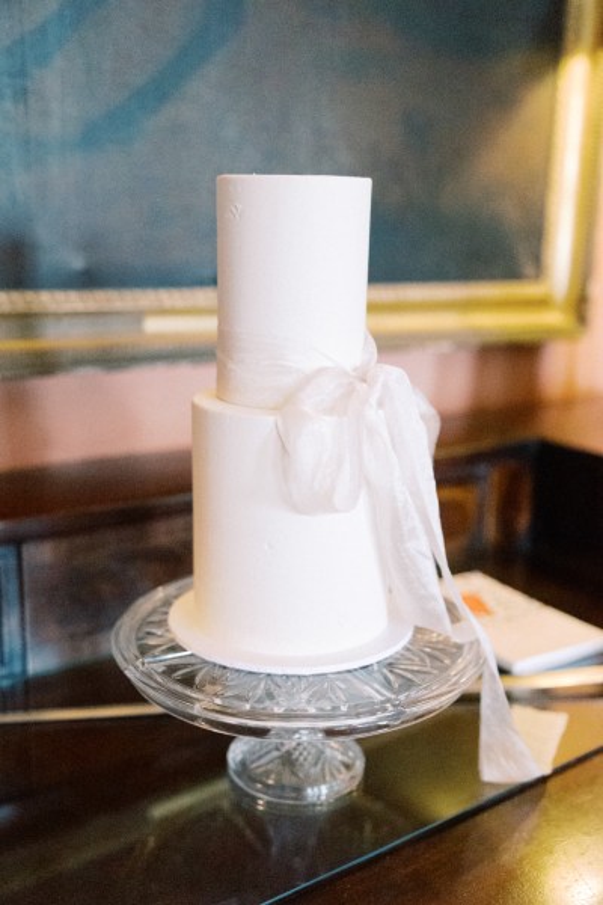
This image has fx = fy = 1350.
Question: Planning a pinch grasp on the cake bottom tier @ 276,560: how wide is it in centimeters? Tell me briefly.
Answer: I'd estimate 17.9 cm.

Question: Planning a pinch grasp on the white wedding cake @ 238,438: how wide is it in centimeters? Tell me briefly.
Answer: I'd estimate 14.1 cm.

Question: Planning a pinch grasp on the cake top tier @ 290,281: how wide is it in centimeters? Tell me briefly.
Answer: I'd estimate 11.5 cm.

Question: Planning a pinch grasp on the ribbon tail @ 427,515: how wide is it in centimeters? Tell me briefly.
Answer: I'd estimate 4.0 cm.

